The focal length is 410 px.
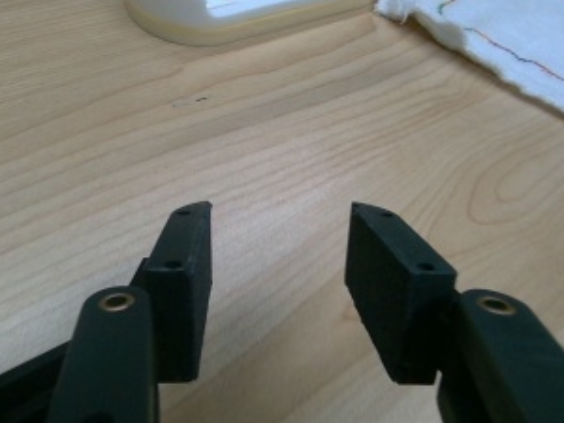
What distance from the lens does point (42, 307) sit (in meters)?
0.111

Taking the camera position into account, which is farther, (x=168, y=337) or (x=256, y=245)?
(x=256, y=245)

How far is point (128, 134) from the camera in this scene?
155mm

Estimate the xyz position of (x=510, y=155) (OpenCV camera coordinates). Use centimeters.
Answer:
(11.0, -2.7, 20.8)

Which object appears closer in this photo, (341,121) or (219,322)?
(219,322)

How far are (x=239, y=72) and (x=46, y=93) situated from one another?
3.39 inches

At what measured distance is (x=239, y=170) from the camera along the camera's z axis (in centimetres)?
15.9

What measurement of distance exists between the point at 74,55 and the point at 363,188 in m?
0.139

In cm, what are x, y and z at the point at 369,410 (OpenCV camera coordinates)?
(2.5, 5.7, 12.0)

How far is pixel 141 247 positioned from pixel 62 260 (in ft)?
0.080

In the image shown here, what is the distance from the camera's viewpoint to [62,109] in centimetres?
15.3

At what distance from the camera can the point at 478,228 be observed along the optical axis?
174mm

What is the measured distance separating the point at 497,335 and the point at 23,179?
142 mm

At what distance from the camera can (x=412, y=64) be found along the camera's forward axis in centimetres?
23.6

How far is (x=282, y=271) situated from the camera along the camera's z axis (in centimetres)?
13.9

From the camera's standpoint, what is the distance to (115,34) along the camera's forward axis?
0.187 meters

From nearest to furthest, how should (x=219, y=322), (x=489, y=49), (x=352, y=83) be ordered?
1. (x=219, y=322)
2. (x=352, y=83)
3. (x=489, y=49)

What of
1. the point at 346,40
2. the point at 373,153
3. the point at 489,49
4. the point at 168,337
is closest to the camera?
the point at 168,337

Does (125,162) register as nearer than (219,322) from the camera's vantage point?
No

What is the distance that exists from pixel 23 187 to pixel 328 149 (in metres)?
0.119

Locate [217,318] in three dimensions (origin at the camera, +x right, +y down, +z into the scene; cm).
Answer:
(-2.0, 3.3, 12.3)

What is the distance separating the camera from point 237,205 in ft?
0.490

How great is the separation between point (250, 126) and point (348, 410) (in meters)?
0.114
